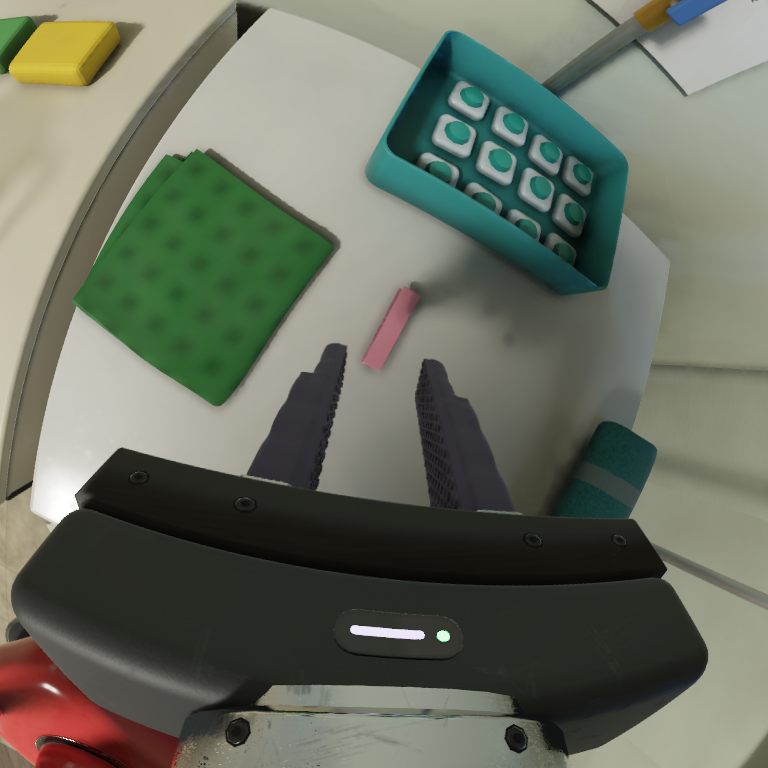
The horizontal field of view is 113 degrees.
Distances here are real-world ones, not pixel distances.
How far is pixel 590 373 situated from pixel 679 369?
0.775 m

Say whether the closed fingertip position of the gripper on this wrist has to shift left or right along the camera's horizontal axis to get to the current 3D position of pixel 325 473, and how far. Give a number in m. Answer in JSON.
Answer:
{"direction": "left", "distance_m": 0.047}

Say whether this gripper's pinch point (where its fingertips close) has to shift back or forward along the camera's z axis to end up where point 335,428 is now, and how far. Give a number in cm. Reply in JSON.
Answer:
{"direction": "forward", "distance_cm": 10.6}

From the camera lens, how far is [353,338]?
0.313 m

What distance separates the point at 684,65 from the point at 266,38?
399 millimetres

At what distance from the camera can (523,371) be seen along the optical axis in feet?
1.191

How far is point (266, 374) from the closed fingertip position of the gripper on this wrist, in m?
0.126

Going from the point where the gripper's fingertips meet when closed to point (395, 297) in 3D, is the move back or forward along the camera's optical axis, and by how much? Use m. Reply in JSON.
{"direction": "forward", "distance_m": 0.109}

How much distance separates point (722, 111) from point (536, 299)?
30.8cm

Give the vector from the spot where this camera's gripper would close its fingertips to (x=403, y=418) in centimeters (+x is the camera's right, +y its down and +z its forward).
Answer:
(1.8, 3.6, 12.3)

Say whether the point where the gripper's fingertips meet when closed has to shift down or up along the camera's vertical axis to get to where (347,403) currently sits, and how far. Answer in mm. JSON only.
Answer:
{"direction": "down", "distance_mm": 22}

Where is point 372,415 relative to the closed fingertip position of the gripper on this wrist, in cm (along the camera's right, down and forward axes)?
(-0.8, 3.2, 11.5)

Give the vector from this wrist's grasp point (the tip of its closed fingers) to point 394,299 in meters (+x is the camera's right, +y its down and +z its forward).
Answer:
(0.010, -0.063, 0.108)

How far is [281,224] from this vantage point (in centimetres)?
27.7

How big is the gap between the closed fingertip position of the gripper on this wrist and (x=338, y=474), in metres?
0.142

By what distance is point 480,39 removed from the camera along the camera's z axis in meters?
0.294

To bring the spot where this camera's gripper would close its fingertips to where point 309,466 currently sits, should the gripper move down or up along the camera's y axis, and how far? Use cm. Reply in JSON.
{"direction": "down", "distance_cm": 2.9}

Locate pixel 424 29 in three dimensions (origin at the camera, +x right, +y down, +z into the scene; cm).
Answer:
(4.5, -39.3, 30.5)

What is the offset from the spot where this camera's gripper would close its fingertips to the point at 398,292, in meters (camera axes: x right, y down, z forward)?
(0.013, -0.069, 0.109)
